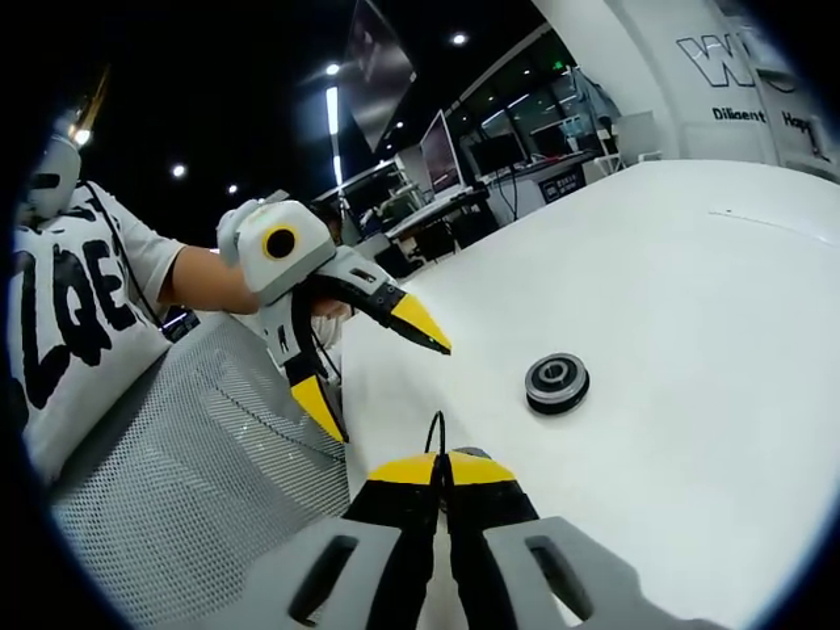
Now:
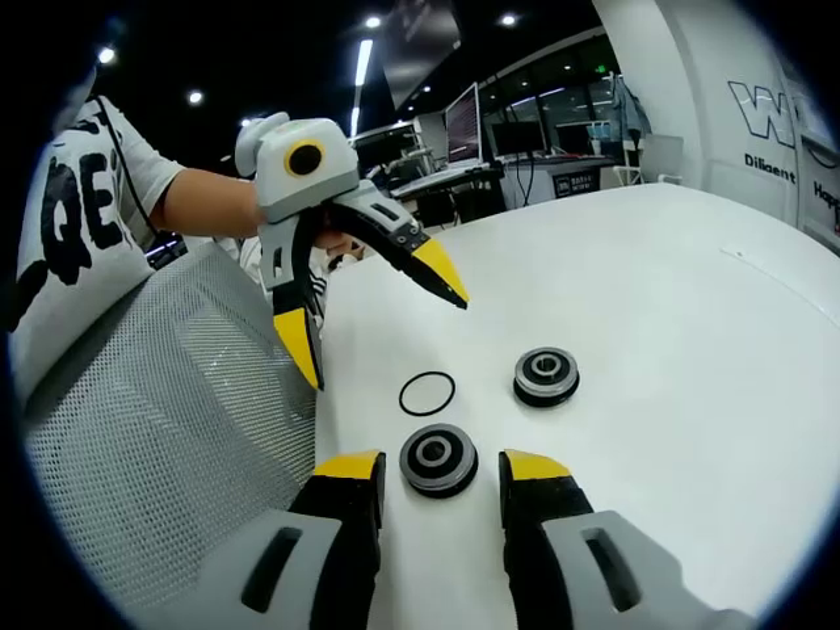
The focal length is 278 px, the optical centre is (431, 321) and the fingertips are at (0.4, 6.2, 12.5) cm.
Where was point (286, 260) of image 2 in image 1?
[290, 335]
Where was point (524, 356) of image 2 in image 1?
[531, 368]
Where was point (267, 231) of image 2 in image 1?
[265, 313]
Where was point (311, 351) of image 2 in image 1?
[331, 412]
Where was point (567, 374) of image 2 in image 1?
[576, 376]
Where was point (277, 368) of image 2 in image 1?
[304, 425]
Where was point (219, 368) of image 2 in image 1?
[249, 431]
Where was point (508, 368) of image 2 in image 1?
[519, 382]
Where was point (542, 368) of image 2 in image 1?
[550, 375]
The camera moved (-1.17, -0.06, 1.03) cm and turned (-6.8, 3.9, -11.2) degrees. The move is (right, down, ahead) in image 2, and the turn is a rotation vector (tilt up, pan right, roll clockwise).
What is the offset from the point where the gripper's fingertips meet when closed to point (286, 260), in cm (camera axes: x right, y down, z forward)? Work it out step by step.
Same point in image 1: (290, 335)
Lens distortion: too large to triangulate
Depth by eye ~ 16.3 cm
Right of the camera ~ -9.6 cm
Down from the camera ~ -4.1 cm
Offset = (right, down, depth) - fingertips = (-9.6, -4.1, 16.3) - (0.4, 6.2, 12.5) = (-10.0, -10.3, 3.8) cm
Is that point where the fingertips would close? no
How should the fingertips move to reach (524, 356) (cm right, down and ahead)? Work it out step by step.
Same point in image 1: (531, 368)
Lens distortion: small
With the camera's turn undone = (531, 368) rotated by (6.8, -3.9, 11.2) degrees = (501, 350)
Parallax in x = 501 - 524 = -23 px
Pixels from centre = 501 - 431 = 70 px
Depth = (focal length * move right - pixels from centre * move ahead) / parallax = (278 * (-1.17) - 70 * 1.03) / (-23) = (-325.26 - 72.1) / (-23) = -397.36 / (-23) = 17.3 cm
Right of the camera ~ 6.0 cm
Down from the camera ~ 2.2 cm
Offset = (right, down, depth) - fingertips = (6.0, 2.2, 17.3) - (0.4, 6.2, 12.5) = (5.6, -4.0, 4.8) cm
Is that point where the fingertips would close? no
